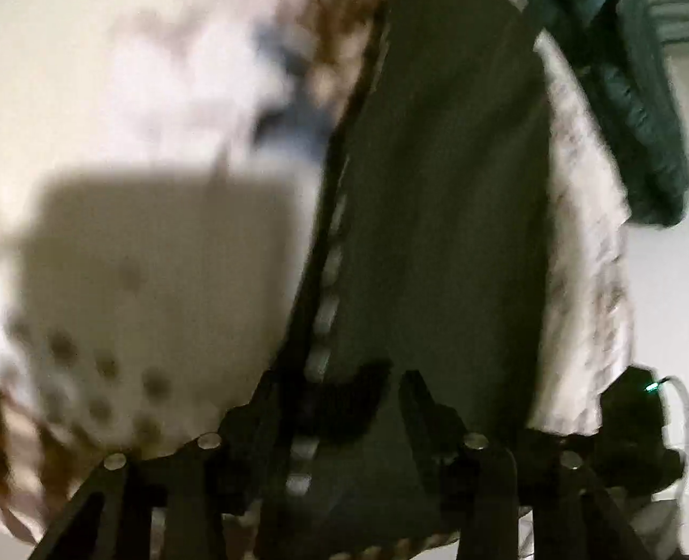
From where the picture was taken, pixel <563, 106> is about 16 inches away.
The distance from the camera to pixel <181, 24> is 4 inches.
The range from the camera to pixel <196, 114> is 5 inches.
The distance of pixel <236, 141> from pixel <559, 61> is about 26 inches.
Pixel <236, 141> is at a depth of 5 inches.
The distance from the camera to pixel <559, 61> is 17 inches.
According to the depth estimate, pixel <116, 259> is 4 inches from the camera.
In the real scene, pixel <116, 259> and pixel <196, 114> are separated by 3 inches, point to point.
